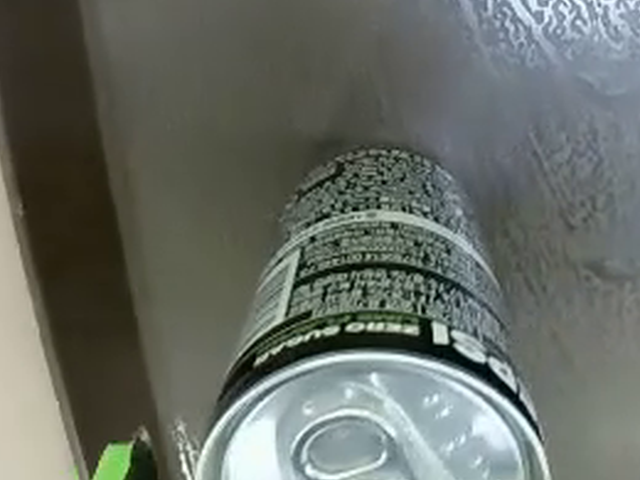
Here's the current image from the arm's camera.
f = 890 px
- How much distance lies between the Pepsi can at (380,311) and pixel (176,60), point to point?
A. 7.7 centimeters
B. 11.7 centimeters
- B
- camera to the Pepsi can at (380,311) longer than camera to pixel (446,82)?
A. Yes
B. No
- B
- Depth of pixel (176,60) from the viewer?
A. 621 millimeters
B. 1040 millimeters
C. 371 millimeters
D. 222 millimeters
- D
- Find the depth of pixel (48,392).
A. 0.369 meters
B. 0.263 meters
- B
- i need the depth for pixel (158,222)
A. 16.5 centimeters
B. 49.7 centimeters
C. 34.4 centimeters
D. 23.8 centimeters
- D
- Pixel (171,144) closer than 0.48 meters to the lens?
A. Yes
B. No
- A
